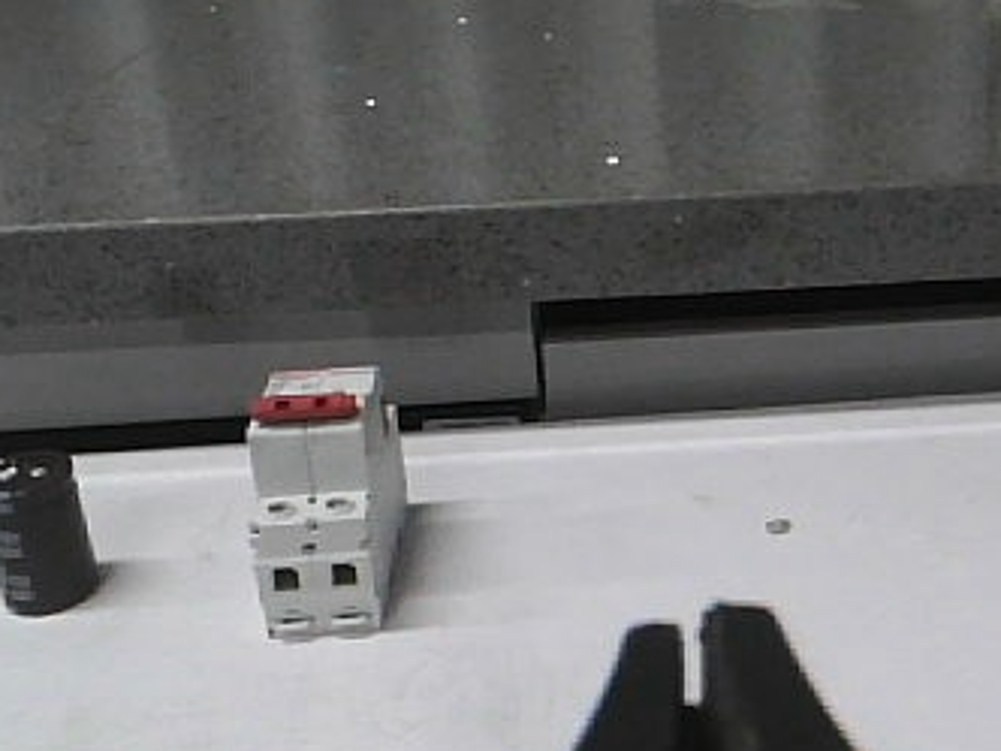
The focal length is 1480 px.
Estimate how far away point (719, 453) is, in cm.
56.5
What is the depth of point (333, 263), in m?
0.549
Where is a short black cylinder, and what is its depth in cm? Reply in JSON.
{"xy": [25, 493], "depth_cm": 46.9}
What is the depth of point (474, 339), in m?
0.576
